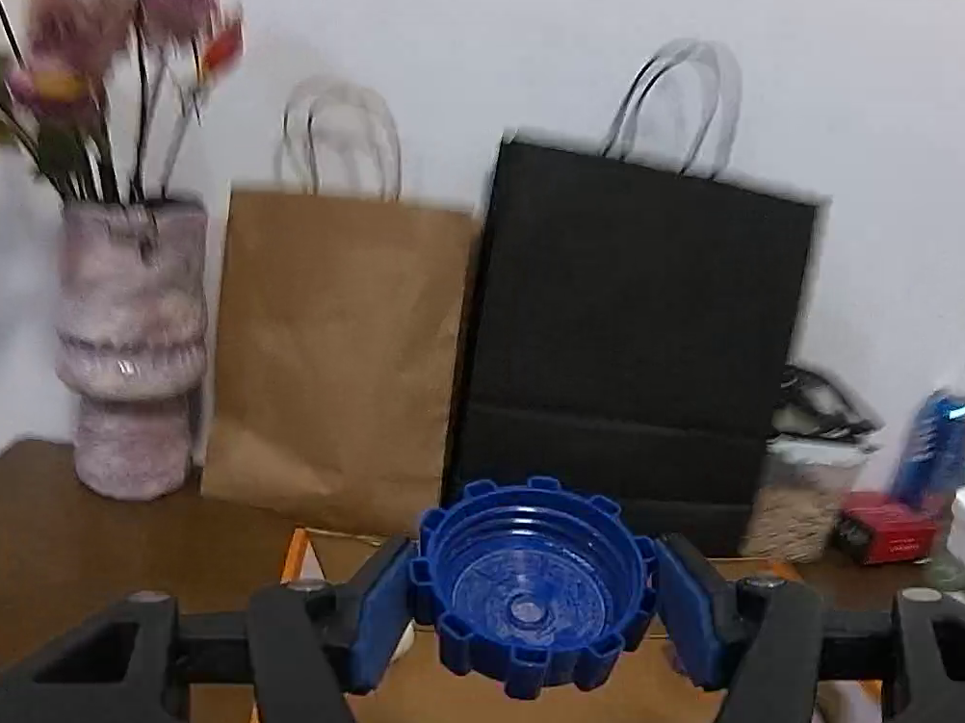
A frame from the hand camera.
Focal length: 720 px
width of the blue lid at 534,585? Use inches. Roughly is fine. Looks like 2 in.
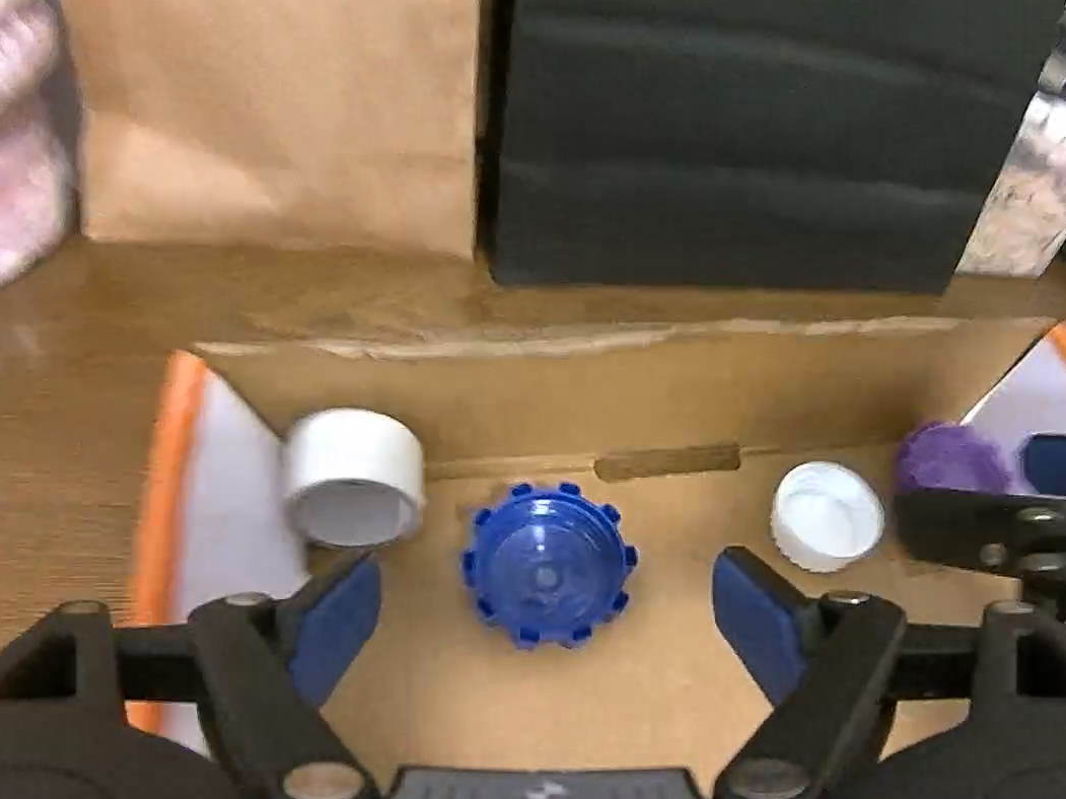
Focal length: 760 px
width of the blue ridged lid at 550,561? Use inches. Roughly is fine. Looks like 2 in.
